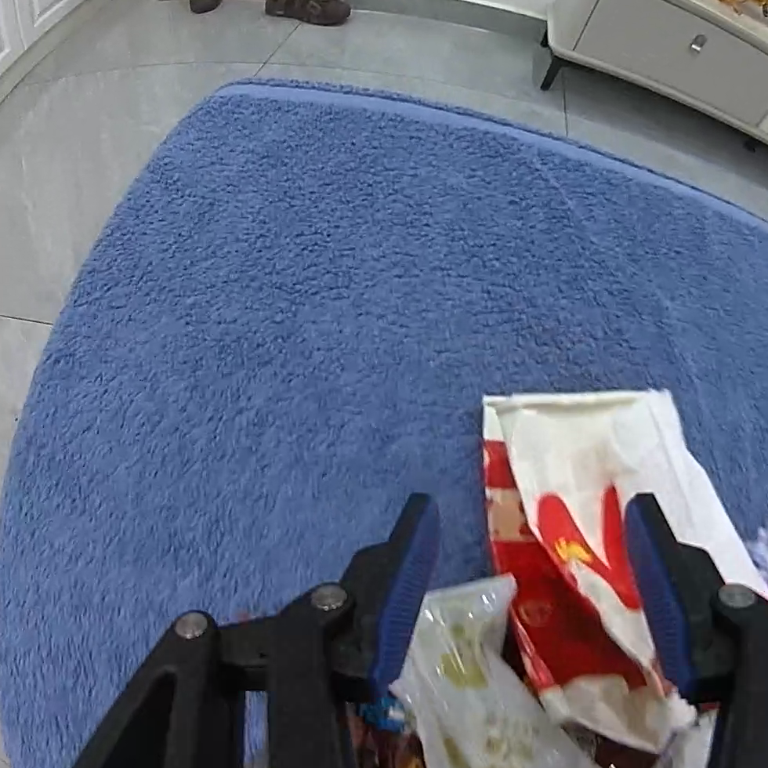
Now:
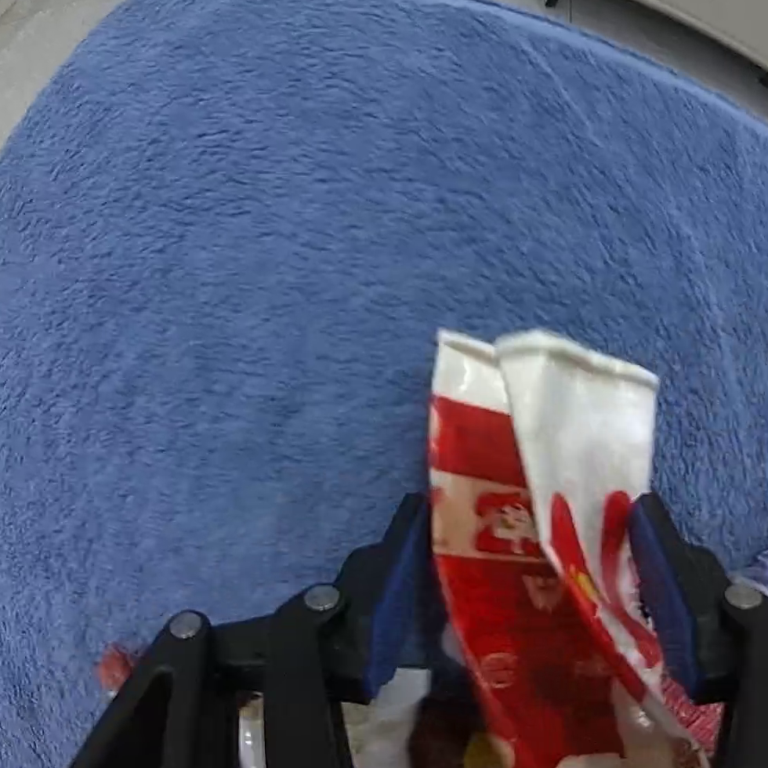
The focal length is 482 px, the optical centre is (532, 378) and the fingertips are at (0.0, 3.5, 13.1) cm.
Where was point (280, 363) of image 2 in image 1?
[379, 405]
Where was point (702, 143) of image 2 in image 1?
[677, 230]
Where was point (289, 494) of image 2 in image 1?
[390, 496]
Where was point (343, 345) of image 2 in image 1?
[424, 394]
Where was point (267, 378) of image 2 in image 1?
[370, 416]
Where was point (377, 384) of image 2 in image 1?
[450, 420]
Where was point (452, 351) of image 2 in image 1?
[491, 408]
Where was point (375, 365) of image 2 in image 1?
[448, 407]
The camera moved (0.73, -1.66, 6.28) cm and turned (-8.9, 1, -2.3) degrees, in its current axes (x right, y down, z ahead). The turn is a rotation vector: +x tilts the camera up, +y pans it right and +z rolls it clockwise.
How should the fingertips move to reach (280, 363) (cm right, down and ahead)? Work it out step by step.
In image 1: (379, 405)
Lens distortion: too large to triangulate
Depth ≈ 12.4 cm
Right of the camera ≈ -7.2 cm
Down from the camera ≈ -0.4 cm
From the fingertips = (right, down, depth) - fingertips = (-7.2, -0.4, 12.4) - (0.0, 3.5, 13.1) = (-7.2, -3.9, -0.7) cm
Between the fingers? no
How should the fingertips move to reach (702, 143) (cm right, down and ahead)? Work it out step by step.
In image 1: (677, 230)
Lens distortion: too large to triangulate
Depth ≈ 21.4 cm
Right of the camera ≈ 8.7 cm
Down from the camera ≈ -12.0 cm
From the fingertips = (right, down, depth) - fingertips = (8.7, -12.0, 21.4) - (0.0, 3.5, 13.1) = (8.7, -15.5, 8.3) cm
Between the fingers? no
